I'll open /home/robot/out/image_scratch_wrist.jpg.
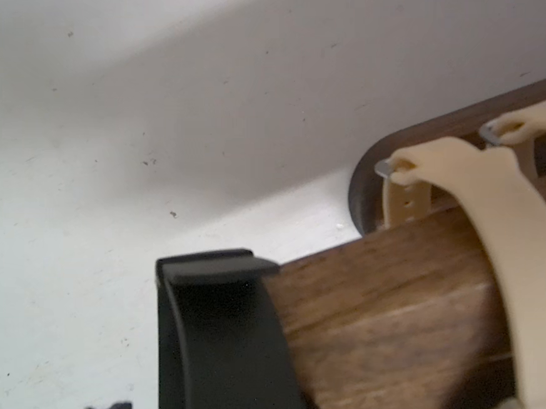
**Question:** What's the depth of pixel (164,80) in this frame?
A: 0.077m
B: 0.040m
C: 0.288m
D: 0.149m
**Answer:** D: 0.149m

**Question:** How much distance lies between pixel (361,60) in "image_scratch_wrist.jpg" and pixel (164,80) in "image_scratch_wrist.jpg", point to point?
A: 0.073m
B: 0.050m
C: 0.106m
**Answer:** A: 0.073m

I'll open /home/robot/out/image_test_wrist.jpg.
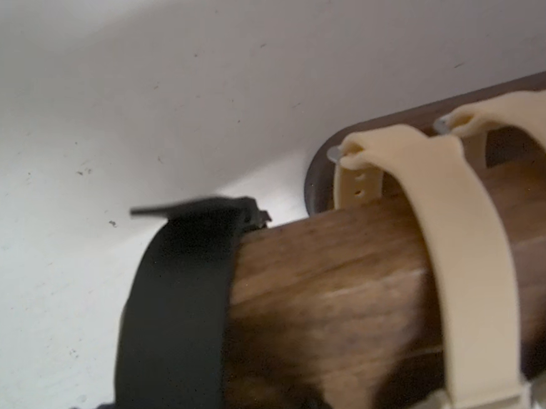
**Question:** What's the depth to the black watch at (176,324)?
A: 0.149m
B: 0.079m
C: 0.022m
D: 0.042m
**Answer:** B: 0.079m

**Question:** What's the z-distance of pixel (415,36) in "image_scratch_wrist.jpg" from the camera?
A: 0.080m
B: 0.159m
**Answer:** B: 0.159m

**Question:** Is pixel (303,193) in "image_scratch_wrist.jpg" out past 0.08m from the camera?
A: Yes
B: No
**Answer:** A: Yes

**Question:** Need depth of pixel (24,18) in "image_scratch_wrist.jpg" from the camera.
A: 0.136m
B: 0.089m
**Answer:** A: 0.136m

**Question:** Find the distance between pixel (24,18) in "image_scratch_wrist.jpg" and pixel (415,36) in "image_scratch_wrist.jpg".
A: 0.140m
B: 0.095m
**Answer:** A: 0.140m

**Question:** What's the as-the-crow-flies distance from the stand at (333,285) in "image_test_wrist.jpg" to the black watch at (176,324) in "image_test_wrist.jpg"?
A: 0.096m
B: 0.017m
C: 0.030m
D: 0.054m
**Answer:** C: 0.030m

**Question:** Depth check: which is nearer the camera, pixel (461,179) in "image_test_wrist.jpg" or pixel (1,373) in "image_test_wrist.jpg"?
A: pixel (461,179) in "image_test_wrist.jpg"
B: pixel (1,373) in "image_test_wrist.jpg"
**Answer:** A: pixel (461,179) in "image_test_wrist.jpg"

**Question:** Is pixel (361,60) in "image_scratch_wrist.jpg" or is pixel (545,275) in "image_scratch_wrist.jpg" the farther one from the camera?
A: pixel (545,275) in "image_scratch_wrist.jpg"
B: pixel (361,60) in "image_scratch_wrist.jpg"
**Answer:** B: pixel (361,60) in "image_scratch_wrist.jpg"

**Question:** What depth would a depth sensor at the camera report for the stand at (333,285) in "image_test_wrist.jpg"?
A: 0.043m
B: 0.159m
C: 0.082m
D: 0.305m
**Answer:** C: 0.082m

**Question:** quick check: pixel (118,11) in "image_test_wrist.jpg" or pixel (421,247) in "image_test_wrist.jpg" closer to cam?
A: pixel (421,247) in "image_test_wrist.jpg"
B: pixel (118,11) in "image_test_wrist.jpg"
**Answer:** A: pixel (421,247) in "image_test_wrist.jpg"

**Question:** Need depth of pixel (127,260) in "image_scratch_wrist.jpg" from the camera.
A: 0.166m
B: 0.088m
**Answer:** A: 0.166m

